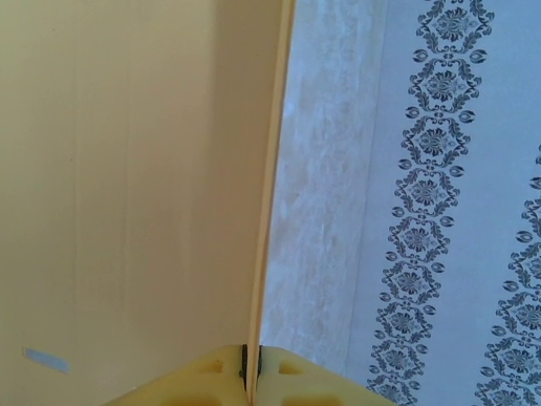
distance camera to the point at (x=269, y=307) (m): 0.35
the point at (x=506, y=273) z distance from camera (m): 0.46
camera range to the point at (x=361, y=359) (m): 0.59
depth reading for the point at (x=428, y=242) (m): 0.50
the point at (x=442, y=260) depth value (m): 0.50
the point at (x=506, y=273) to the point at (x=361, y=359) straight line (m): 0.23
